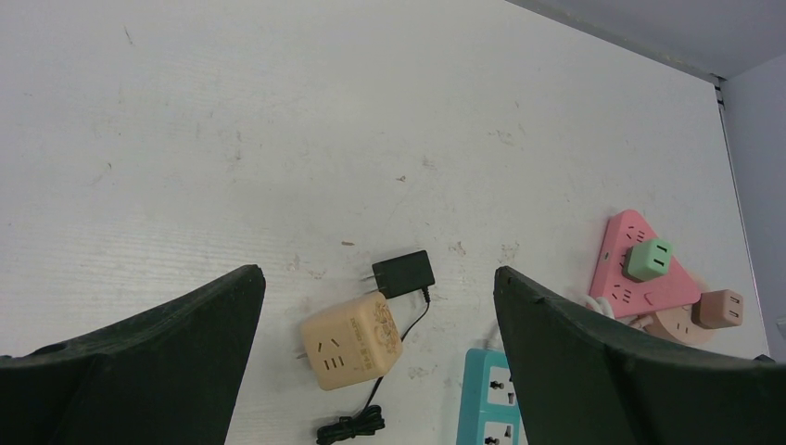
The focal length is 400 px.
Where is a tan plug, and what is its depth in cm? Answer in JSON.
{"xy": [350, 333], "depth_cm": 29.4}
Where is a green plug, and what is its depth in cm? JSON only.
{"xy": [648, 260], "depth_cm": 44.1}
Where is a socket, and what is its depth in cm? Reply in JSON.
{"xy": [666, 292], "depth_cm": 47.6}
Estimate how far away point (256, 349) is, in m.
0.33
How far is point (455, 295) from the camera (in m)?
0.42
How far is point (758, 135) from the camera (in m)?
0.74
